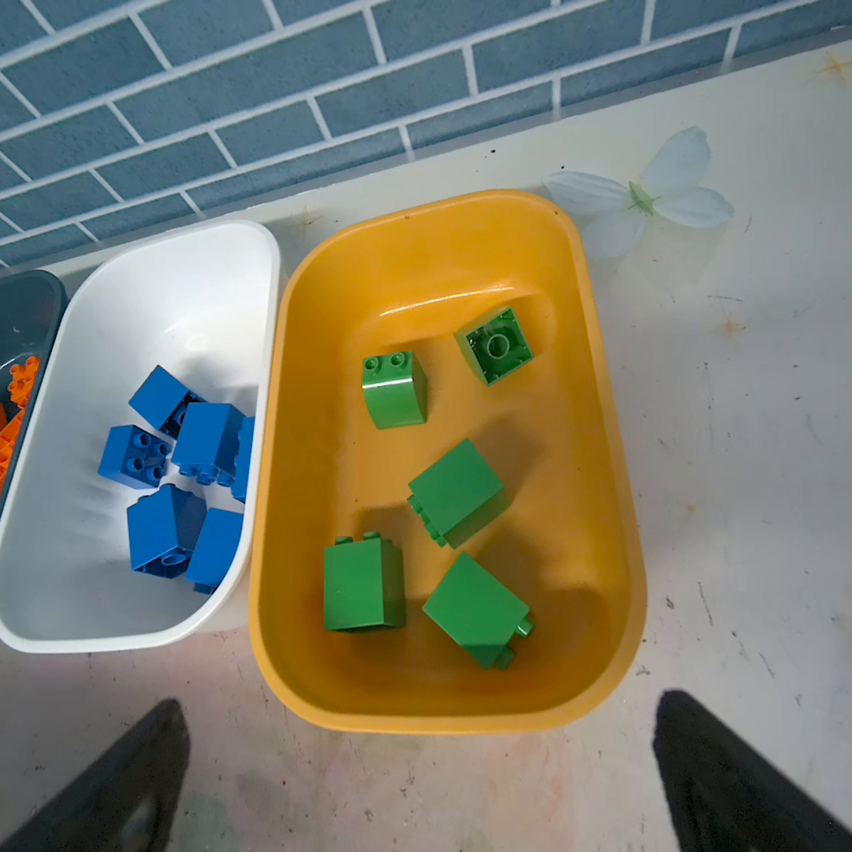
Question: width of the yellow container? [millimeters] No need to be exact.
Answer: around 165 mm

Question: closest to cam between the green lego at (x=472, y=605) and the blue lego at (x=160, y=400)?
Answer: the green lego

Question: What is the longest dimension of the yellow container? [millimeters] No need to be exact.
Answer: around 245 mm

